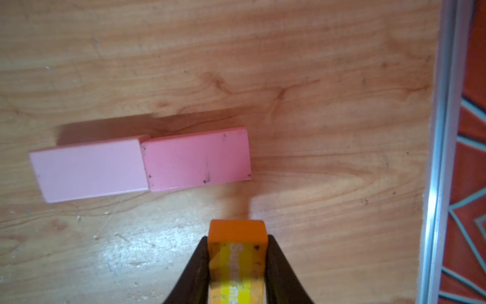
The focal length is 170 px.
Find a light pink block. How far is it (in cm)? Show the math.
Location: (205, 158)
Edge pixels: (145, 166), (249, 153)
Span in pixels = sqrt((249 - 145)^2 + (166 - 153)^2) = 105 px
Physical span: about 6.0 cm
Depth = focal length * physical span / span in pixels = 170 * 6.0 / 105 = 9.7 cm
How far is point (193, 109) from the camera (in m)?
0.108
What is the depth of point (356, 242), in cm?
13.5
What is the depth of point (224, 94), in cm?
10.9
